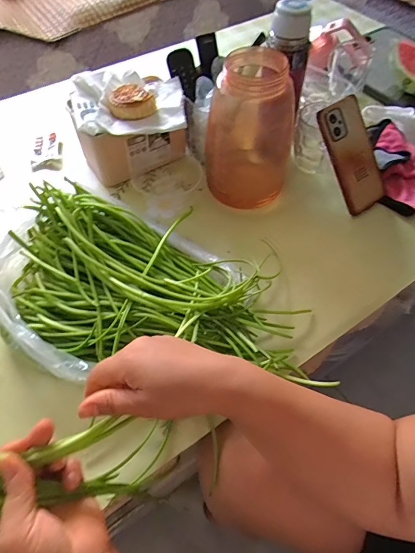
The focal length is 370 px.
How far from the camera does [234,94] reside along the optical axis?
465mm

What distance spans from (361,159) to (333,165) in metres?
0.042

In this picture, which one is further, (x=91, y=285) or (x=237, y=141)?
(x=237, y=141)

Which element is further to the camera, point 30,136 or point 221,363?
point 30,136

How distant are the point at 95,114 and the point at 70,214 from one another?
0.165 metres

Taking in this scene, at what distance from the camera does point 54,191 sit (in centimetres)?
48.7

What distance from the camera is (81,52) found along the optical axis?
1.209 meters

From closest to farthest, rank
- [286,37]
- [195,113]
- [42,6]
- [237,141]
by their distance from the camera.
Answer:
[286,37]
[195,113]
[237,141]
[42,6]

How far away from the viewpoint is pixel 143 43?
1.285m

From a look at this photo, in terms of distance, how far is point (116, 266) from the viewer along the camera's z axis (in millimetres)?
448

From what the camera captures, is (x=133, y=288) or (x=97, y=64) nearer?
(x=133, y=288)

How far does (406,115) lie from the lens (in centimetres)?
70.1

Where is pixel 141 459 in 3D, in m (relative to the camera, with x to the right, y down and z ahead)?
(-0.067, 0.187, 0.377)

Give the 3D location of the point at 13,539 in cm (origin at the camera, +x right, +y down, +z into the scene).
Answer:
(-13.4, 18.1, 25.5)

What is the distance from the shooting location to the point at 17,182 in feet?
2.032

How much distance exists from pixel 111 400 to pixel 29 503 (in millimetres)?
90

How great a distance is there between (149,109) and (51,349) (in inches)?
14.09

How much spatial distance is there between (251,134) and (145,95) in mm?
191

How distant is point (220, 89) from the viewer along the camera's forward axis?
0.469m

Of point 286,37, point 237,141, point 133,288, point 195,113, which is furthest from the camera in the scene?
point 237,141

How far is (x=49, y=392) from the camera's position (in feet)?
1.368

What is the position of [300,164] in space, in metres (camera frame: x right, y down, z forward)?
(0.156, -0.189, 0.626)

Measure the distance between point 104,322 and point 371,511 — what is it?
0.320 metres
